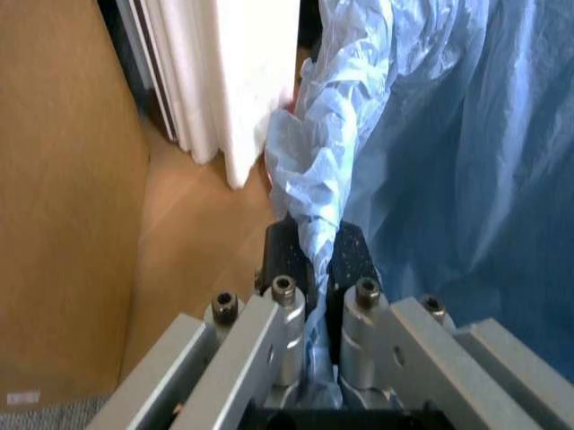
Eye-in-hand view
<question>Give me the direct distance from the surface at 261,373 to the surface at 143,339. (in cm)</question>
<answer>41.4cm.</answer>
<question>Which object has the greater depth, the surface at 140,402 or the surface at 174,167?</question>
<answer>The surface at 174,167.</answer>
<question>The surface at 290,124 to the surface at 82,40, how far? (in cm)</question>
<answer>34.2cm.</answer>
<question>Which is closer: the surface at 82,40, the surface at 290,124?</question>
<answer>The surface at 290,124.</answer>
